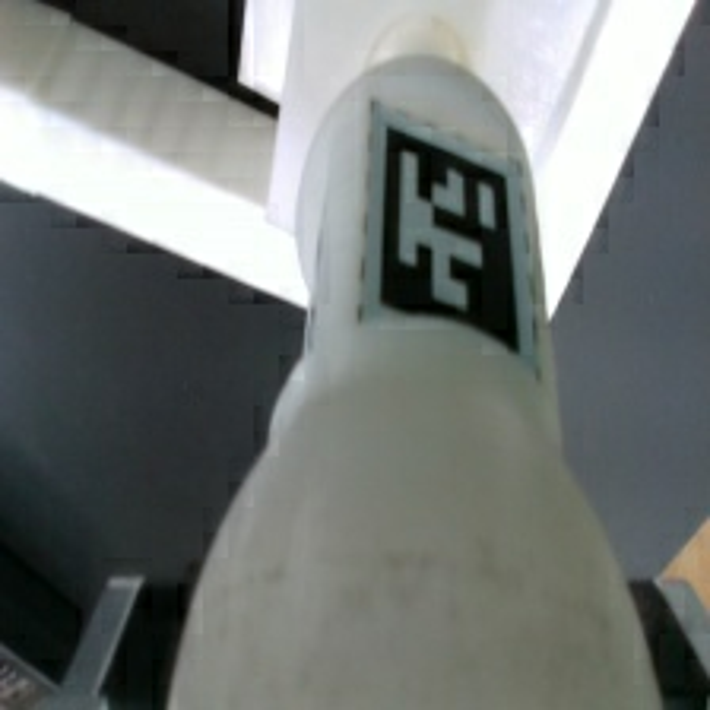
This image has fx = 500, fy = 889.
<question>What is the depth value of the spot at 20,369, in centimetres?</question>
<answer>about 23.8 centimetres</answer>
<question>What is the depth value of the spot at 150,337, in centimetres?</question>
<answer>about 22.7 centimetres</answer>
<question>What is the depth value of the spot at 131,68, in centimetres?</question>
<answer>about 16.4 centimetres</answer>
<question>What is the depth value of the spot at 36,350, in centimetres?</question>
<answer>about 23.2 centimetres</answer>
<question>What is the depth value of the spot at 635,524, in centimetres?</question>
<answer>about 27.7 centimetres</answer>
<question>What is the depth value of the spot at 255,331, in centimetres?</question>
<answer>about 22.4 centimetres</answer>
